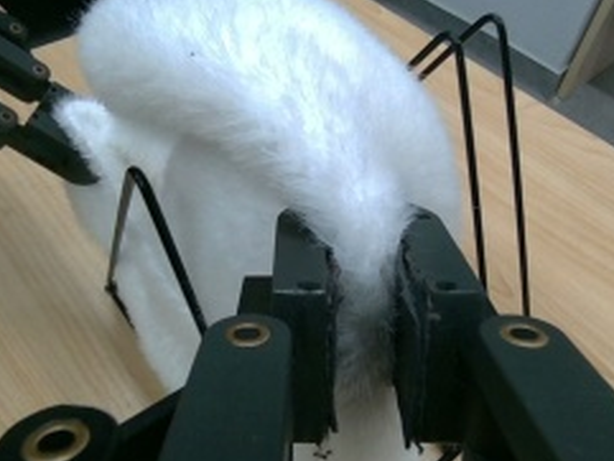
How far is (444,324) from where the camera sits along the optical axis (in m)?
0.078

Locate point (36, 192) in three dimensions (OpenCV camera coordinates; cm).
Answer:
(-18.2, -2.6, 37.1)

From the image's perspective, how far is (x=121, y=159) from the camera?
0.825 feet

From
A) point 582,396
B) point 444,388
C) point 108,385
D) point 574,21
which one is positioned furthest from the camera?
point 574,21

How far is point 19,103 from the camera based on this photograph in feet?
1.392

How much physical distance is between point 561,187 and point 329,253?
369 mm

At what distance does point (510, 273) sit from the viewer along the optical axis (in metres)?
0.356

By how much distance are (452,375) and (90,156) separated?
21.1 cm

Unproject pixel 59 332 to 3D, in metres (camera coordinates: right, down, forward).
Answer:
(-0.138, 0.057, 0.308)

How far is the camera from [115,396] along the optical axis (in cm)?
28.8

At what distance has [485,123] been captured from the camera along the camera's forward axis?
450mm

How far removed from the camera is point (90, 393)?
28.8cm

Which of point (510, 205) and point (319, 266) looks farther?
point (510, 205)

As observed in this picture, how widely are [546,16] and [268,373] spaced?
5.002 feet

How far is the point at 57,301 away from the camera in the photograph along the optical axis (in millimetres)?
320

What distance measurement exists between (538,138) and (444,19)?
4.141ft

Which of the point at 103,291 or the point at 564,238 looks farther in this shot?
the point at 564,238

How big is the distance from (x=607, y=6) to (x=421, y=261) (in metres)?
1.428

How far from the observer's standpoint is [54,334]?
30.7 cm

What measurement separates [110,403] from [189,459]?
0.261m

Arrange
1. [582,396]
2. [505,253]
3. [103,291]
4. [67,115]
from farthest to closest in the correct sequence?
1. [505,253]
2. [103,291]
3. [67,115]
4. [582,396]

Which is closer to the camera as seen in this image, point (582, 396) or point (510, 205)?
point (582, 396)

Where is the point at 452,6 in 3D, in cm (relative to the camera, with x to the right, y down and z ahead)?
(41.2, -63.7, 154.6)
